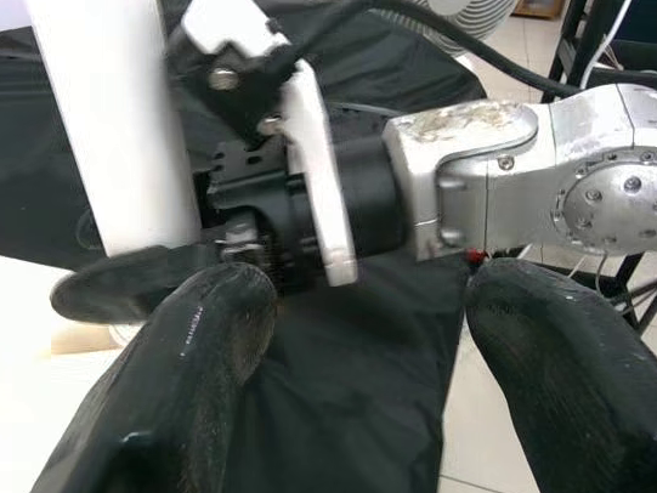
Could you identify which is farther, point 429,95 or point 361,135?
point 429,95

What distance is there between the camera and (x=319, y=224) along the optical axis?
0.552 feet

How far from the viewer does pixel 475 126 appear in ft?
0.588

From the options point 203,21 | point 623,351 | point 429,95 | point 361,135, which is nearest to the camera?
point 623,351

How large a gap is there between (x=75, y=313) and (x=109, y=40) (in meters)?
0.093

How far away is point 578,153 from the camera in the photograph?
0.551ft

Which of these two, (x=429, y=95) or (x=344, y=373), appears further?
(x=429, y=95)

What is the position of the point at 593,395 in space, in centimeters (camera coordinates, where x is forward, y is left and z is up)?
(6.3, -3.4, -1.9)

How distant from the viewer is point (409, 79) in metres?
0.490

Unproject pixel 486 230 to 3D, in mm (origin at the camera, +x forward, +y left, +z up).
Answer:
(186, -60, 6)

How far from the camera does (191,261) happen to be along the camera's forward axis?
0.528 ft

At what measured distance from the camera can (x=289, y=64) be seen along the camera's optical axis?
0.145m

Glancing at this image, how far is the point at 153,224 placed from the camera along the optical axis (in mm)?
167

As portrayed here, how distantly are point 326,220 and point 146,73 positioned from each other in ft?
0.236

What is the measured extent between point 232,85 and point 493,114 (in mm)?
97

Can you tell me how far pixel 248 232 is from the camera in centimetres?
16.7

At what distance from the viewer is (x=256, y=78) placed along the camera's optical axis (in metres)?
0.145

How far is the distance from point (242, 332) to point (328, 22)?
119 mm

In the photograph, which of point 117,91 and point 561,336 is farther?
point 117,91

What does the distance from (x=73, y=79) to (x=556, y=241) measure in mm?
176

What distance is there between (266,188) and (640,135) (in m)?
0.128

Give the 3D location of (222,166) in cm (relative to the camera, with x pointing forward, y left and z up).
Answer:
(17.9, 3.9, 2.9)

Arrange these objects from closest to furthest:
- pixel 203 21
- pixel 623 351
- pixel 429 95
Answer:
pixel 623 351, pixel 203 21, pixel 429 95
